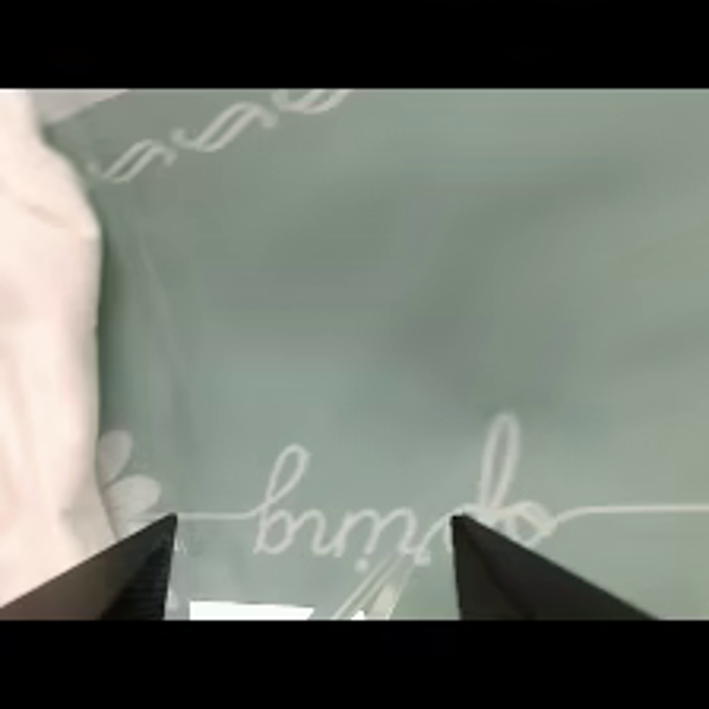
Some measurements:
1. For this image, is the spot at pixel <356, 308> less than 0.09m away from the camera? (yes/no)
No
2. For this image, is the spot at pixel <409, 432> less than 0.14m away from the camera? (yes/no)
No
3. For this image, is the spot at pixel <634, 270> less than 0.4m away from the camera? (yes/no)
Yes
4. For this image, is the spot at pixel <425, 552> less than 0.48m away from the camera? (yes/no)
Yes
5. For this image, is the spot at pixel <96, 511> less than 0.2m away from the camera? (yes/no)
No
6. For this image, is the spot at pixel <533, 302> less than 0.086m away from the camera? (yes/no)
No
